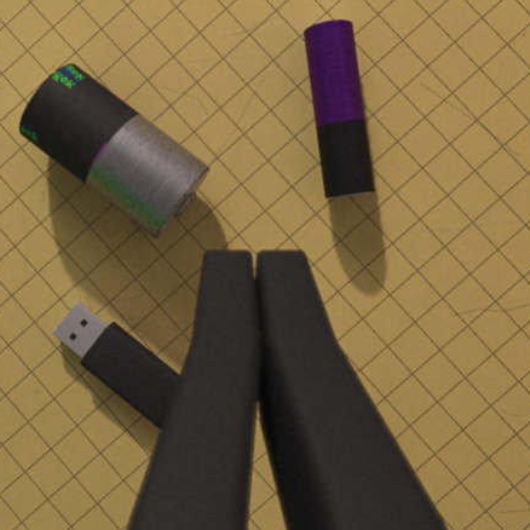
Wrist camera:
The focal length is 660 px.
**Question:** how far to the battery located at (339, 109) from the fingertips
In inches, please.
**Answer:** I estimate 3.2 inches.

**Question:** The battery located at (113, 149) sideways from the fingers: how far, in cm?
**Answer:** My estimate is 3.3 centimetres left.

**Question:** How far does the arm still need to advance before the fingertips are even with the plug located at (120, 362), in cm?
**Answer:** Looks like 4.2 centimetres.

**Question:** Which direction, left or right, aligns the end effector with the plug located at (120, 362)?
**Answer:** I'm going with left.

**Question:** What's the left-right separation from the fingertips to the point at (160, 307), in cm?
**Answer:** Something like 2.1 centimetres left.

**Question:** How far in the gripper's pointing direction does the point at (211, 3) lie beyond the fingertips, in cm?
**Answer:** It's 11.1 centimetres.

